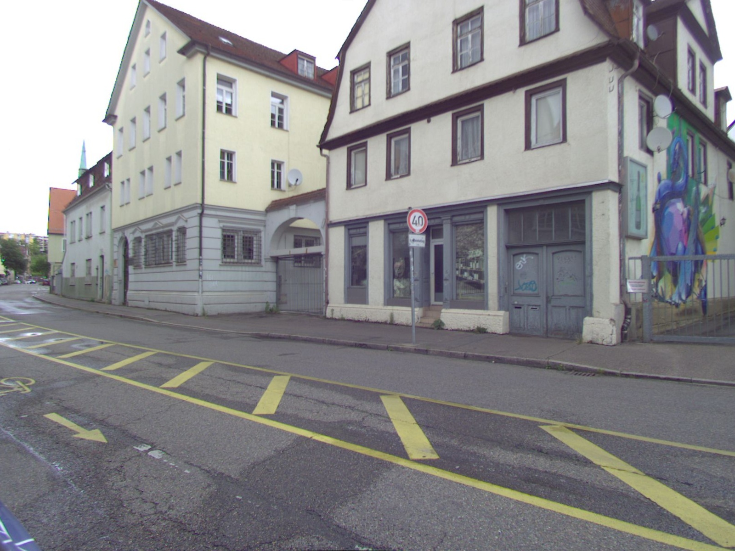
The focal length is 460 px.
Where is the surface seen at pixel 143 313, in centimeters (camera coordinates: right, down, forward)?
(-1027, 171, 2060)

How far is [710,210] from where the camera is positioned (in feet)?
54.6

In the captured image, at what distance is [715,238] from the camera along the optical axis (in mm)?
17011

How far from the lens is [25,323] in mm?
16821

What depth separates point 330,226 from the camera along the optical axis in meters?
17.4

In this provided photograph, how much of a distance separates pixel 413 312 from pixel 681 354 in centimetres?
706

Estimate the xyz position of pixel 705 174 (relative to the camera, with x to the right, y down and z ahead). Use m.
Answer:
(12.03, -3.51, 16.79)

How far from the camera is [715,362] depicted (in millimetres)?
8551

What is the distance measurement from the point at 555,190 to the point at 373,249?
6.35 meters

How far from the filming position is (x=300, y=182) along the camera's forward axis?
21383 mm

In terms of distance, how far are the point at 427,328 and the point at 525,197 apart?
15.1 ft

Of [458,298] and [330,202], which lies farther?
[330,202]

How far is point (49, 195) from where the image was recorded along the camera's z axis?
55729mm

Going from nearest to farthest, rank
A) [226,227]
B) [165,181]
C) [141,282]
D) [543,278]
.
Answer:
[543,278], [226,227], [165,181], [141,282]

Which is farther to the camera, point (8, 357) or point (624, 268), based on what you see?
point (624, 268)

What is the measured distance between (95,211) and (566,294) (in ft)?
98.7

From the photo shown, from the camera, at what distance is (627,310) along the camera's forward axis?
10891 mm

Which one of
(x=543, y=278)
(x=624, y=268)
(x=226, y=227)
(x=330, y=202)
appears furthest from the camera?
(x=226, y=227)

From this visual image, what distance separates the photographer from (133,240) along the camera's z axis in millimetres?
24207

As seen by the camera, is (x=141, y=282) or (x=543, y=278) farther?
(x=141, y=282)

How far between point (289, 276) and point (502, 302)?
11.9 metres

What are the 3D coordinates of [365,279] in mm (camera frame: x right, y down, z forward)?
(-84, 141, 16445)

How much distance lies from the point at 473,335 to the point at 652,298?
416cm
